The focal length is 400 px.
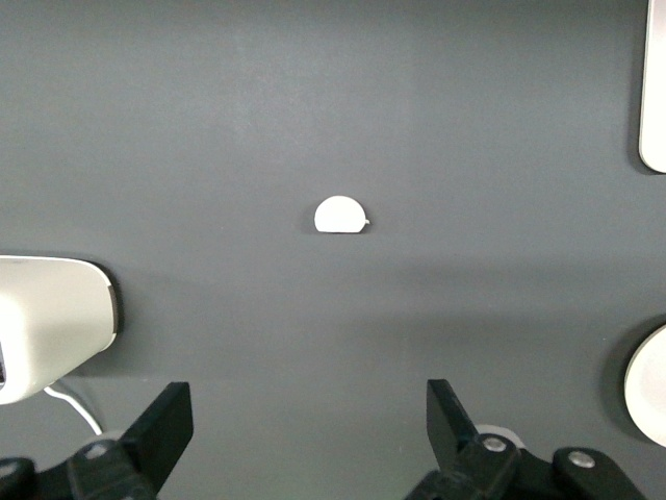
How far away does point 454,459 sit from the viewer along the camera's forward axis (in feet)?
0.365

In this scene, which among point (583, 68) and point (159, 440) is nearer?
point (159, 440)

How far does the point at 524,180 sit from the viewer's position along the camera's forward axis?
50.1cm

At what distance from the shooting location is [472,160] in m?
0.500

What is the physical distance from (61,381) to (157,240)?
27.9 centimetres

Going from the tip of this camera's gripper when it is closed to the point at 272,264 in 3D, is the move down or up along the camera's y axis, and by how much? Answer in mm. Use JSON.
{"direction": "up", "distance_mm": 49}

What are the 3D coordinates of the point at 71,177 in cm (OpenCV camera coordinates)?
(-35.6, -10.3, 53.8)

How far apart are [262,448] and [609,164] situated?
614 millimetres

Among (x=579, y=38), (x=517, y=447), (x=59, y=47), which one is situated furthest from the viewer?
(x=59, y=47)

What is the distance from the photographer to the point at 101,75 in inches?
19.96

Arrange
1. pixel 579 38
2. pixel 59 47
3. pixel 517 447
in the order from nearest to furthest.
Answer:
1. pixel 517 447
2. pixel 579 38
3. pixel 59 47

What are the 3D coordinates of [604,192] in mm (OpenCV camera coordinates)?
(333, -77, 497)

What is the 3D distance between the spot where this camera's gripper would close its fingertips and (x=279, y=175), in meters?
0.397

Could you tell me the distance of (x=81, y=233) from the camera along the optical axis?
55.3 cm

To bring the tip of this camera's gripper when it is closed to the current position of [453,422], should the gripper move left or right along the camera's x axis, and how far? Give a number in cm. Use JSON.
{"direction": "right", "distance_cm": 4.5}

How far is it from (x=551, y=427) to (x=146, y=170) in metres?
0.663

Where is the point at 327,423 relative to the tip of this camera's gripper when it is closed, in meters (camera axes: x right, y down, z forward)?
(-0.003, 0.186, 0.427)

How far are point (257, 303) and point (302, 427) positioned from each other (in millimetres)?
201

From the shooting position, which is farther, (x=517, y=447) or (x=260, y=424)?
(x=260, y=424)

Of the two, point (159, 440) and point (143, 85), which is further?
point (143, 85)

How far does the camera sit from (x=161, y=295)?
1.855 ft

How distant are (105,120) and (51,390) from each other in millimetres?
406

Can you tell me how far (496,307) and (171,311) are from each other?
45.0cm

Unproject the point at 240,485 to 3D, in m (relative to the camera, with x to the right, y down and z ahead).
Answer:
(-0.149, 0.361, 0.625)

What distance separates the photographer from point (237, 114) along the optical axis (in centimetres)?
50.7

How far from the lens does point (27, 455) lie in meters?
0.637

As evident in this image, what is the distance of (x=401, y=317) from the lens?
0.549 m
